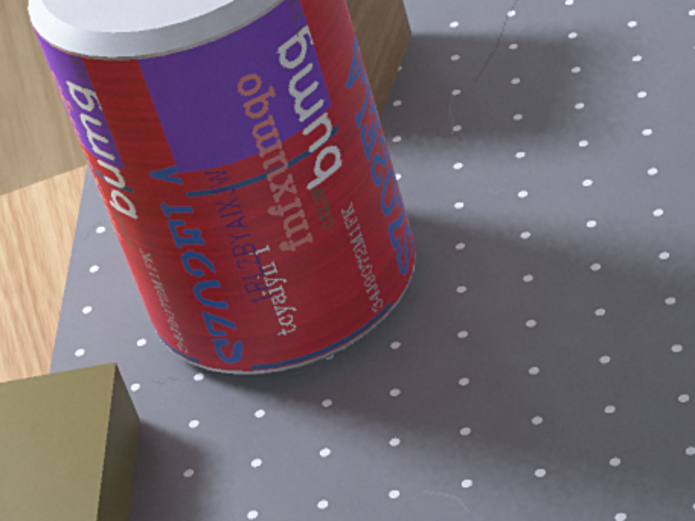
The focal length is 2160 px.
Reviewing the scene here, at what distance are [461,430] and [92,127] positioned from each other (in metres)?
0.116

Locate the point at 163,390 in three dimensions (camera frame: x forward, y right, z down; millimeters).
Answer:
(566, -48, 34)

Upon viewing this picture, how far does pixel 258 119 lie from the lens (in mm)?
508

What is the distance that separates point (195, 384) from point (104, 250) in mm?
71

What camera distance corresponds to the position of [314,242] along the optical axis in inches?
21.02

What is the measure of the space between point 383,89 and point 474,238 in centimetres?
7.5

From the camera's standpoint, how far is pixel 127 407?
0.550 meters

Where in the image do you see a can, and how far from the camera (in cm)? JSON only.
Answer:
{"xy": [229, 139], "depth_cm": 50.8}

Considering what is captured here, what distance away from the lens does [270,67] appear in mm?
502

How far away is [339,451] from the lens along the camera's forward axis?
53.3 centimetres

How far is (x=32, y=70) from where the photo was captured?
78.16 inches

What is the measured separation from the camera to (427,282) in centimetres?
57.4

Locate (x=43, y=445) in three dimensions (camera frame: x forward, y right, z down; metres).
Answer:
(0.529, -0.075, 0.046)

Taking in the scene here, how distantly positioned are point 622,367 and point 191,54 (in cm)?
13.2

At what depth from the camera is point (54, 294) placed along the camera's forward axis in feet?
2.001
